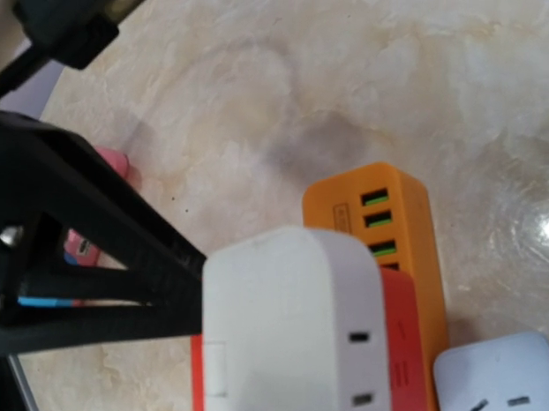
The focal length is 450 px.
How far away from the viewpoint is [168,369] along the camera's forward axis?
28.1 cm

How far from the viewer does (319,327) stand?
0.300ft

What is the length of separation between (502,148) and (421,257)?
62mm

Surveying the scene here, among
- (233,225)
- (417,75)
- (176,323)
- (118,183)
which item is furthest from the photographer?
(233,225)

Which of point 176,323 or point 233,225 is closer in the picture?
point 176,323

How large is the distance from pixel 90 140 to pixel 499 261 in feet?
1.186

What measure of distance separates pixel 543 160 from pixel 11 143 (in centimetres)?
19.3

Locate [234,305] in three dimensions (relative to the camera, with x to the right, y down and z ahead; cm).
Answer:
(-1.0, 2.5, 11.0)

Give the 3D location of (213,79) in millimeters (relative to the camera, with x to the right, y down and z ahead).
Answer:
(-44, -90, 313)

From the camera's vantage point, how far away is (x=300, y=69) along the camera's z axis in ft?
0.869

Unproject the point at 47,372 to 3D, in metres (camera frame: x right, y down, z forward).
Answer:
(-0.211, 0.155, 0.376)

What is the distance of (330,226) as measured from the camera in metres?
0.194

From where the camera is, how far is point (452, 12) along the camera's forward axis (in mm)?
212

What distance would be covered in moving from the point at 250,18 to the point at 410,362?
0.252m

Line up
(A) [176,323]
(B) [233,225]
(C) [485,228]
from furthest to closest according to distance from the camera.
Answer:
(B) [233,225]
(C) [485,228]
(A) [176,323]

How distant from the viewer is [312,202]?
0.202m

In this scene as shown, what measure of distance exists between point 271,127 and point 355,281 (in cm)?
18.6

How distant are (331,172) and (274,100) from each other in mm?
66

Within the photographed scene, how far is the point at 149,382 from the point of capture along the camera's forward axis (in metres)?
0.289

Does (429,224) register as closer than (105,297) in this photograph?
No

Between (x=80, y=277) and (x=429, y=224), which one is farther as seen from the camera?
(x=429, y=224)

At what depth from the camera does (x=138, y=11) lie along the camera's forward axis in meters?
0.406

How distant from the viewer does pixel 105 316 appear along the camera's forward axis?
0.412 feet
